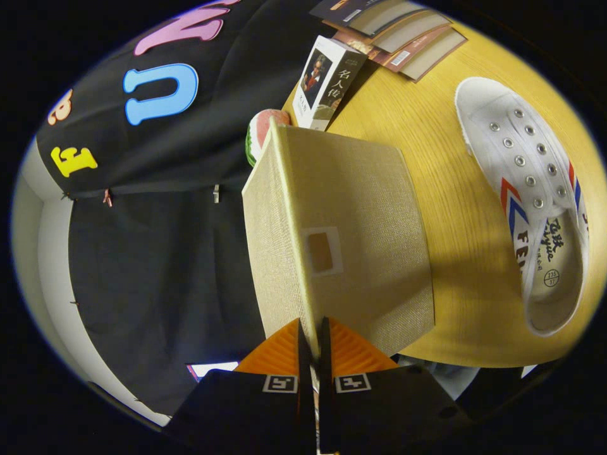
[request] What's the camera depth reading for the beige fabric storage box at (374, 253) (centimetres)? Tell me briefly.
[reply] Close to 17.7 centimeters.
[request] What's the z-distance of pixel (395, 186) from the camera (centimetres)? Tell me briefly.
[reply] About 21.5 centimeters from the camera.
[request] Estimate the distance that separates the wooden table at (461, 303) and the beige fabric storage box at (374, 253). Give it in centimetres. Answer in a sentence.
[reply] My estimate is 15.4 centimeters.
[request] Identify whichever of the wooden table at (461, 303) and the white book at (327, 82) lies farther from the camera. Tell me briefly.
[reply] Farther: the white book
[request] Is pixel (391, 312) more distant from the camera than 40 centimeters?
[reply] no
[request] Is it the case that pixel (220, 95) lies farther from the camera than pixel (208, 248)?
[reply] no
[request] need distance pixel (470, 194) to pixel (395, 186)
Give it in centimetres. Answer in a sentence.
[reply] I'd say 8.9 centimeters.
